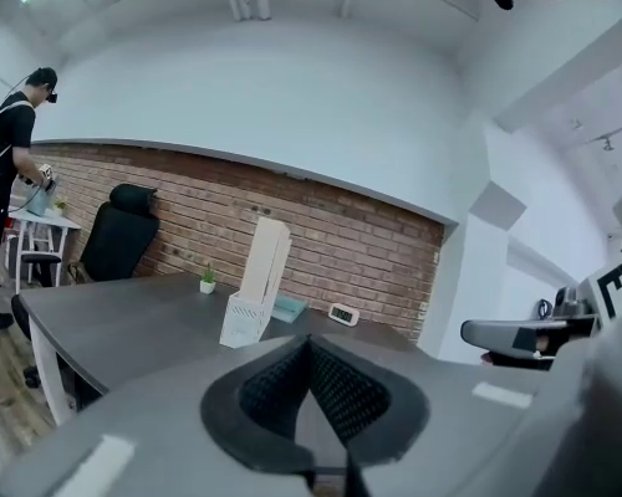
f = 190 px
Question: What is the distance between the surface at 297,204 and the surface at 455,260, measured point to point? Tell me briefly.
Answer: Straight line: 951 mm.

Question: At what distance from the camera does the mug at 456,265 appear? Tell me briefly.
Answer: I don't see any mug in this image.

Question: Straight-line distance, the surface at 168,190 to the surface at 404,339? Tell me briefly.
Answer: ~1534 mm

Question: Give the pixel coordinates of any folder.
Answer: 269,256

